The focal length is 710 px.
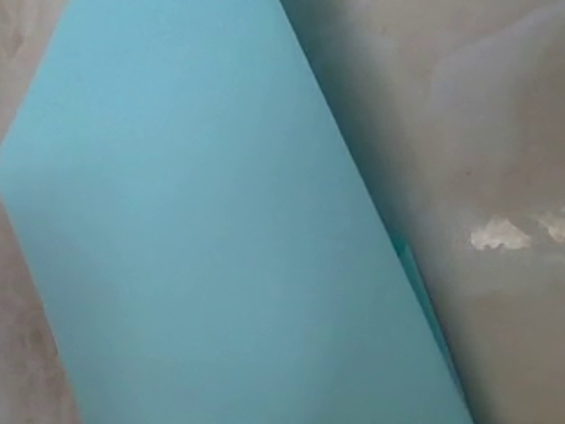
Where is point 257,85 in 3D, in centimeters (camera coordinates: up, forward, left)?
(1.8, 10.9, 0.4)

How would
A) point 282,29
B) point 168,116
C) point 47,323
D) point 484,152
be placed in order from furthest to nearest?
point 47,323, point 168,116, point 282,29, point 484,152

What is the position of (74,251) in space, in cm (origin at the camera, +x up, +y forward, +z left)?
(-0.9, 15.5, 4.5)

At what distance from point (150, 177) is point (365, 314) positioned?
2.11 inches

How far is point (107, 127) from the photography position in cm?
13.9

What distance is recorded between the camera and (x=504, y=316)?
0.265ft

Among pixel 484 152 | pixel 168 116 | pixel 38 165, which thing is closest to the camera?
pixel 484 152

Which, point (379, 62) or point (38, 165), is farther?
point (38, 165)

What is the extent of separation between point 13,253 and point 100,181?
0.06 m

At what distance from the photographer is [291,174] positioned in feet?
0.35

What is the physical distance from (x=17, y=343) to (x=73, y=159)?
0.07 m

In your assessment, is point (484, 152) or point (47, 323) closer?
point (484, 152)

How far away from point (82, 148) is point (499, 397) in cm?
9.9

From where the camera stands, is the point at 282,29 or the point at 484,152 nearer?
the point at 484,152

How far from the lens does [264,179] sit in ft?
0.36

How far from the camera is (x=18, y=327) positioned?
0.644ft

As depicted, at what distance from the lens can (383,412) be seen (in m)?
0.10

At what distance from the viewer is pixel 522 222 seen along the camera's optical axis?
79mm

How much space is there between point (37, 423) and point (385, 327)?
0.451 feet

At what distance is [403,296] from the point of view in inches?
3.59

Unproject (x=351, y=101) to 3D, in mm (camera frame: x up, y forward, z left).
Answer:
(14, 97, -9)

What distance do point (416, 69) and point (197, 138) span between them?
0.146 feet

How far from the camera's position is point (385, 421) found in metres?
0.10
